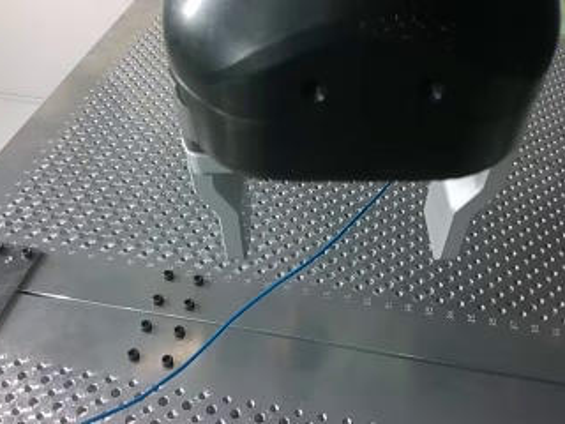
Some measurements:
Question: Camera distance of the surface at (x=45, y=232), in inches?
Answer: 22.3 in

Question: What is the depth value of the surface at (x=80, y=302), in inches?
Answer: 19.8 in

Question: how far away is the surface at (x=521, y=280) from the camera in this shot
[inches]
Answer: 21.4 in

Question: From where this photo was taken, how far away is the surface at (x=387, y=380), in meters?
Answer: 0.458 m

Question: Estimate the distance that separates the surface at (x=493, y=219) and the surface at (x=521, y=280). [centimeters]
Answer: 8.7 cm

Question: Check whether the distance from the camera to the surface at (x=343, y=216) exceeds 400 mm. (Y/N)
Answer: Y

